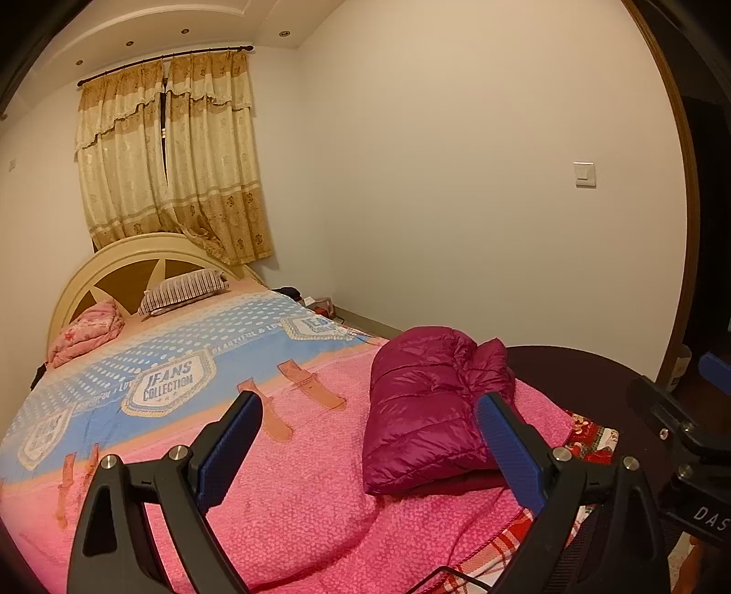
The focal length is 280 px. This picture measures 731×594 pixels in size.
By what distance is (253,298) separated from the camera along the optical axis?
4.464ft

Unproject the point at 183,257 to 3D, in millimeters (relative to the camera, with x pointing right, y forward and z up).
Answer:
(-1293, 1619, 385)

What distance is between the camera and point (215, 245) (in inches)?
68.86

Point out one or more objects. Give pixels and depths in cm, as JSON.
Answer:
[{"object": "pink bedspread", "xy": [283, 503], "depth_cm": 29.7}, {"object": "magenta puffer jacket", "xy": [430, 411], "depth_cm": 30.9}]

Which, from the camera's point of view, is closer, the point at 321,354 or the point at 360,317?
the point at 321,354

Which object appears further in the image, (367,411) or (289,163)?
(289,163)

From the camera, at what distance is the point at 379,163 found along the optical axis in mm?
1533

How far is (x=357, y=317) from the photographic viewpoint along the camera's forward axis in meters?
2.284

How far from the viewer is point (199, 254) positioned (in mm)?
1688

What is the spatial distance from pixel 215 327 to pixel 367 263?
1.179 metres

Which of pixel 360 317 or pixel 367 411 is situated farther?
pixel 360 317

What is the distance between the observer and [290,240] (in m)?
2.166

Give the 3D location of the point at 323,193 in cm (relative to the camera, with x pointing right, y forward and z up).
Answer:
(-36.8, 208.2, 95.7)

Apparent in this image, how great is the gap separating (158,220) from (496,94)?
6.961 ft

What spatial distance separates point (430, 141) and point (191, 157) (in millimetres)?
1611

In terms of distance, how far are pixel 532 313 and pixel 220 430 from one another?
1.300m

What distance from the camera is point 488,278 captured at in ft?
4.116

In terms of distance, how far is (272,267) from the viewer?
2.120m
